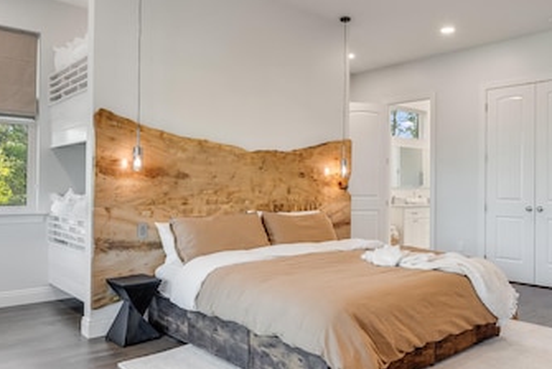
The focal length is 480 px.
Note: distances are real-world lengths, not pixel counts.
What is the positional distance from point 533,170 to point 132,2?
469 centimetres

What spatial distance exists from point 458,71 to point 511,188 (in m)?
1.70

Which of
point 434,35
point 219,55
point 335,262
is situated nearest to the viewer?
point 335,262

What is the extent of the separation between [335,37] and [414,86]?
179 cm

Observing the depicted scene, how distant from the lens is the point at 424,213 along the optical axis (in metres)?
8.06

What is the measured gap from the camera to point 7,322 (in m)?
4.13

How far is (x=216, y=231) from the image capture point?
3937 mm

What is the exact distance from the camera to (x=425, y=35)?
5.75m

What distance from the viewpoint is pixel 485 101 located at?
6.00 meters

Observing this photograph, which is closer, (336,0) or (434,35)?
(336,0)

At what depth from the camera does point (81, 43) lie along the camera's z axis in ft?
14.0

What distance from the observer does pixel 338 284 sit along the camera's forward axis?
2.83m

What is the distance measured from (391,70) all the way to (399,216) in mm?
2342

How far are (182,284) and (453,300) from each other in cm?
189

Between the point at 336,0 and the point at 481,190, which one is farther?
the point at 481,190

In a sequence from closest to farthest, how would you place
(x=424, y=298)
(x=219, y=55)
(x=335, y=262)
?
1. (x=424, y=298)
2. (x=335, y=262)
3. (x=219, y=55)

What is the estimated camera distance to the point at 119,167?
3.89 m

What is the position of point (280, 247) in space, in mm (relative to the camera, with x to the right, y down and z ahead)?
(51, 540, 4055)

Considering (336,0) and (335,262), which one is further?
(336,0)

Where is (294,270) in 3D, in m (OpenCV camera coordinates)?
(0.13, 0.58, 3.21)

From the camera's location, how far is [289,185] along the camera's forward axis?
503 centimetres

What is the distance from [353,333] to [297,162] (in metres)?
2.88

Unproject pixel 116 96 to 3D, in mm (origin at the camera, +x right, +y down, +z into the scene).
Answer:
(-1272, -704, 3925)
